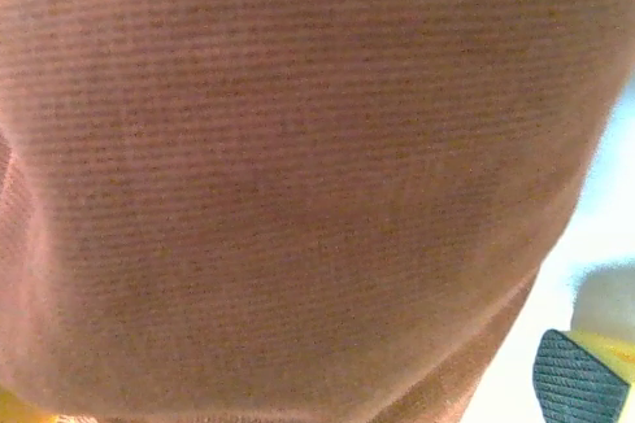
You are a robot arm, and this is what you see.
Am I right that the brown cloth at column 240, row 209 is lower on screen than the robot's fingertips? No
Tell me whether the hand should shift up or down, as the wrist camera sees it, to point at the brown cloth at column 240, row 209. Up
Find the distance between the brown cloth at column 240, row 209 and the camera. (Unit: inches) About 2.4 inches
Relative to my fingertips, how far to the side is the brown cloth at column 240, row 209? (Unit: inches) 0.3 inches to the left
